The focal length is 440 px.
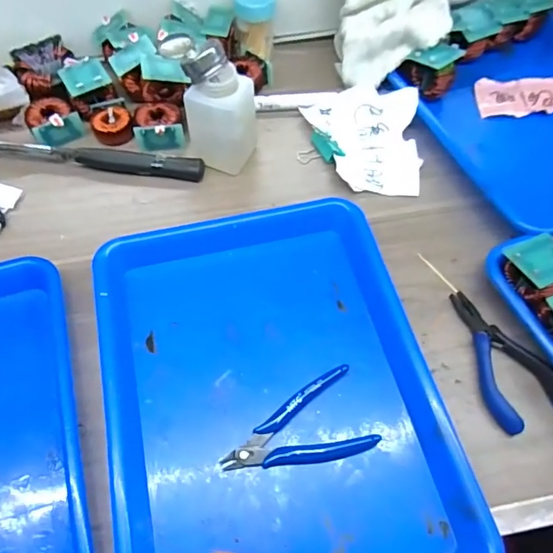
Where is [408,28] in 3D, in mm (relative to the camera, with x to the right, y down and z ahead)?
(144, -266, 519)

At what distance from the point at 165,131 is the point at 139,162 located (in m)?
0.044

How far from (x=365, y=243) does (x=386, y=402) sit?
0.477ft

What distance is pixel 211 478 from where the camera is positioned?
1.041ft

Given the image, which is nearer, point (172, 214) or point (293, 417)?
point (293, 417)

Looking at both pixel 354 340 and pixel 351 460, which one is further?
pixel 354 340

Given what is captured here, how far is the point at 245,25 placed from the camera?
0.554 meters

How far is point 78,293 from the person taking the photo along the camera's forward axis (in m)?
0.407

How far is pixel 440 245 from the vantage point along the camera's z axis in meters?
0.445

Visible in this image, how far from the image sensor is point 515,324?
38.1cm

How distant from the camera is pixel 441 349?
1.243 ft

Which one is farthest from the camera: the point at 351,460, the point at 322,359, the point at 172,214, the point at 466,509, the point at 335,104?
the point at 335,104

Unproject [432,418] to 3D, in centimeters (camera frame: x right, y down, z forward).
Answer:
(11.9, 10.9, 32.6)

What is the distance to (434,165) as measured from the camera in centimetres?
48.8

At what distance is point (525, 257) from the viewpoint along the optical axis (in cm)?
37.4

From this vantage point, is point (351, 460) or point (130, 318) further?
point (130, 318)

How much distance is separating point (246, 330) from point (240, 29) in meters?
0.374

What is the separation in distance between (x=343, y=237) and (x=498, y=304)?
152mm

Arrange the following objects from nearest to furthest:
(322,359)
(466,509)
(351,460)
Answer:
(466,509), (351,460), (322,359)

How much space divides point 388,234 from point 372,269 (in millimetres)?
71

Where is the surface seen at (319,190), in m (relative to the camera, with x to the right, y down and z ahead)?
(0.046, -0.090, 0.491)

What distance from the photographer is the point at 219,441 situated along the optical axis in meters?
0.332

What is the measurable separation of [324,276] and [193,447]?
7.58 inches
